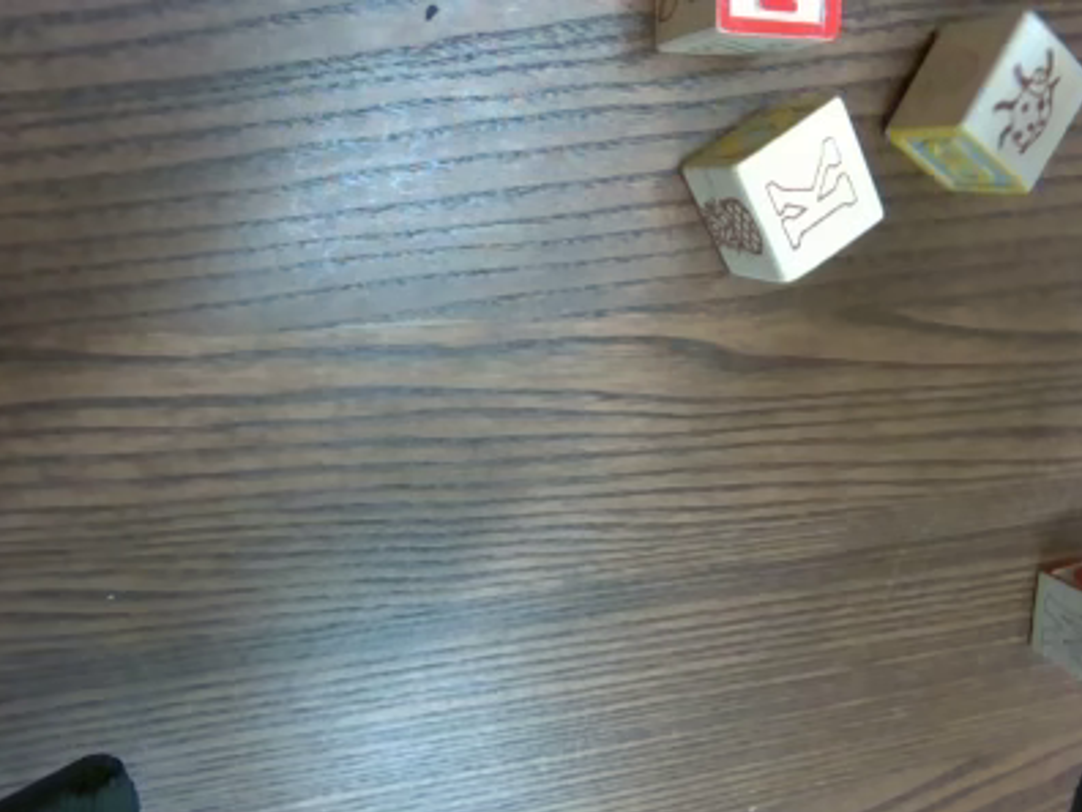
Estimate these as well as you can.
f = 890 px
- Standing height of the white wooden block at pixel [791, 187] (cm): 3.0
